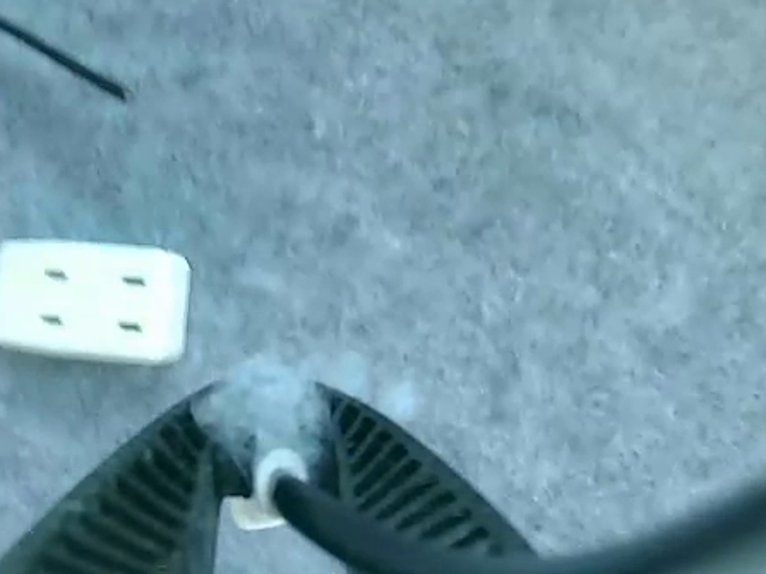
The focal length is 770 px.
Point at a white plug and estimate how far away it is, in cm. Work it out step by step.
Position in the image: (62, 298)
Endpoints: (77, 359), (86, 244)
Apparent size = √((86 - 77)² + (359 - 244)²) = 115 px
Real size ≈ 3.1 cm
Depth = focal length × real size / apparent size = 770 × 3.1 / 115 = 20.8 cm
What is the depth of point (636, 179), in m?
0.218
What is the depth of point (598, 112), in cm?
21.9
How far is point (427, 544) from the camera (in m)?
0.091
